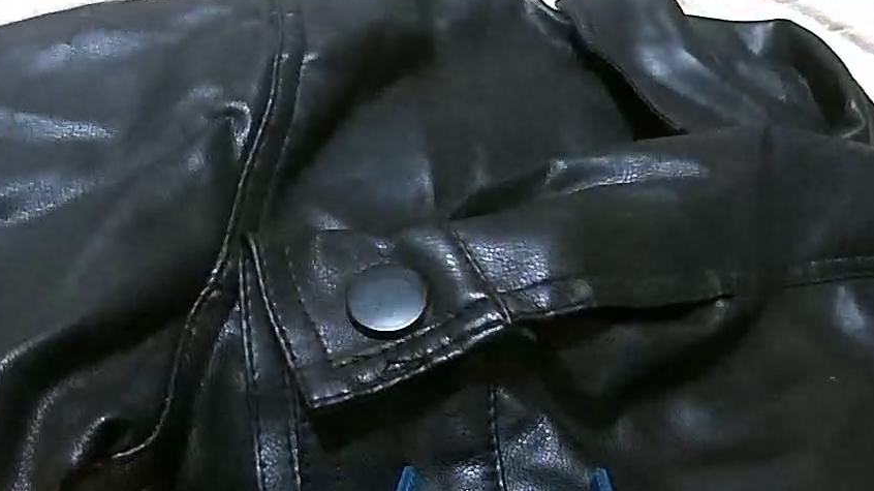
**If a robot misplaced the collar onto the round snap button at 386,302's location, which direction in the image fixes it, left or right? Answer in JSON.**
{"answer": "right"}

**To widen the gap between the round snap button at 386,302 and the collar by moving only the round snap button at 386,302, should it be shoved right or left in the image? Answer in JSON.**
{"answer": "left"}

